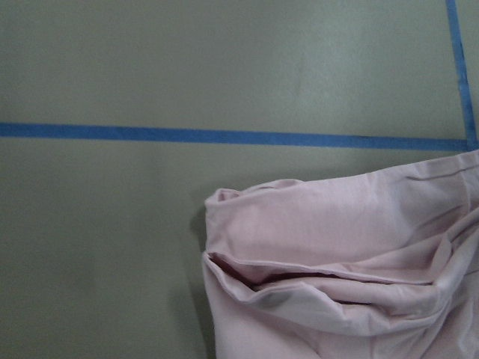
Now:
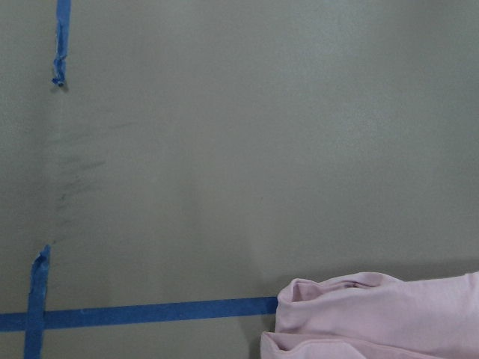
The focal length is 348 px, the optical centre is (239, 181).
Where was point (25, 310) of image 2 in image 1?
out of view
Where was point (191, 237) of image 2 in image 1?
[68, 72]
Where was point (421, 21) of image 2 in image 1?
out of view
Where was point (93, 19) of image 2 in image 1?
out of view
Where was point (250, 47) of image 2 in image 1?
out of view
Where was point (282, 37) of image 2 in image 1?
out of view
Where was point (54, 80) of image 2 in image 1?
out of view
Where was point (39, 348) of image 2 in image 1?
out of view
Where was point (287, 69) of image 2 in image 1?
out of view
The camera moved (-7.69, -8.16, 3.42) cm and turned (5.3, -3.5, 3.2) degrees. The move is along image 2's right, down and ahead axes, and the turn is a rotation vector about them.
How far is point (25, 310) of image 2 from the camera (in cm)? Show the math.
Same point in image 1: out of view, so can't triangulate
Estimated depth ≈ 20.1 cm
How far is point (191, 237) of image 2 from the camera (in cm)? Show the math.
Same point in image 1: (68, 72)
Lens distortion: small
Without the rotation = (68, 72) rotated by (-5.3, 3.5, -3.2) degrees = (93, 117)
Parallax in y = 117 - 237 = -120 px
Pixels from centre = 117 - 181 = -64 px
Depth = (focal length · move down - pixels from centre · move ahead) / parallax = (348 · (-8.16) - (-64) · 3.42) / (-120) = (-2839.68 - (-218.88)) / (-120) = -2620.8 / (-120) = 21.8 cm
